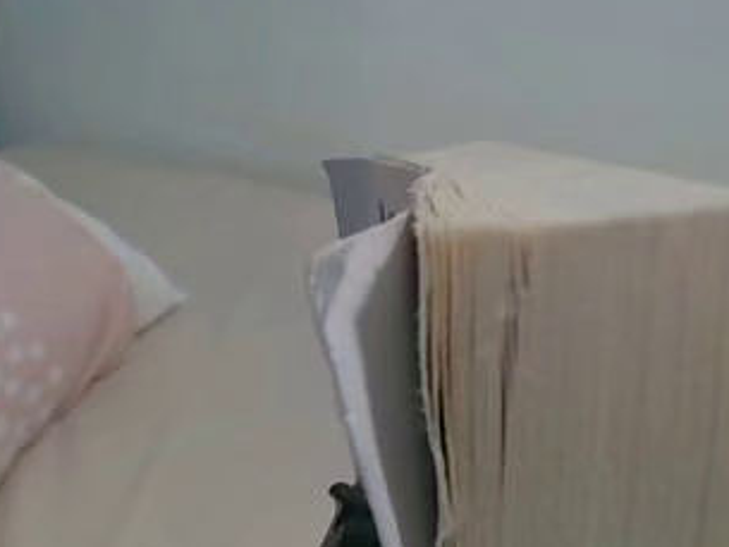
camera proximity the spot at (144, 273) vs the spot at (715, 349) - The spot at (715, 349).
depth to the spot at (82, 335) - 70.0 cm.
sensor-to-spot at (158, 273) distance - 81.3 cm.
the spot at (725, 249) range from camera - 5.9 cm.
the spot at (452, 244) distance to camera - 5.9 cm.
